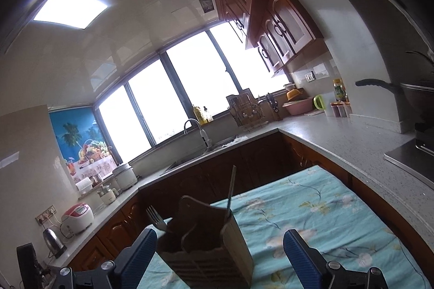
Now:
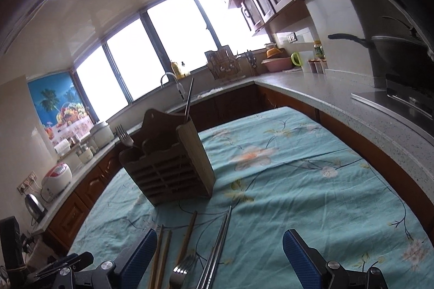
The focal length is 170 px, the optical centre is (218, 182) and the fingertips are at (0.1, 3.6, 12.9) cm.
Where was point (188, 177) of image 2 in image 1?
[230, 273]
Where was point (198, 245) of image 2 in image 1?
out of view
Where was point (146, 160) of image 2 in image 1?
[185, 256]
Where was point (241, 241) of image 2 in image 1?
out of view
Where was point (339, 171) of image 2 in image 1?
[373, 258]
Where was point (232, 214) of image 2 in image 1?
out of view
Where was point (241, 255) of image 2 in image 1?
out of view
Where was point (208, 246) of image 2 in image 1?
out of view
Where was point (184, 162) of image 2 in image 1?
[227, 262]
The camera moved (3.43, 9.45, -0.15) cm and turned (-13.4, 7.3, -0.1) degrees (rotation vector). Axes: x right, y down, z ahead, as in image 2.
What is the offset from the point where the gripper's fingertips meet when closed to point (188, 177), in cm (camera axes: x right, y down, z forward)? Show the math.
In image 1: (230, 273)
Lens distortion: too large to triangulate
Depth ≈ 27.3 cm
Right of the camera = (x − centre x) × depth ÷ focal length = (188 − 218) × 27.3 ÷ 170 = -4.8 cm
Down from the camera = (y − centre y) × depth ÷ focal length = (177 − 182) × 27.3 ÷ 170 = -0.8 cm
Offset = (right, down, depth) − fingertips = (-4.8, -0.8, 27.3) − (0.1, 3.6, 12.9) = (-4.9, -4.4, 14.4) cm
If I closed now, would that point be between the fingertips? no
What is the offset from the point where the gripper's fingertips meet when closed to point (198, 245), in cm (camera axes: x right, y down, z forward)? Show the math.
In image 1: out of view, so can't triangulate
Depth ≈ 22.0 cm
Right of the camera ≈ -2.8 cm
Down from the camera ≈ 8.6 cm
Offset = (right, down, depth) − fingertips = (-2.8, 8.6, 22.0) − (0.1, 3.6, 12.9) = (-2.9, 5.0, 9.1) cm
If I closed now, would that point be between the fingertips? no
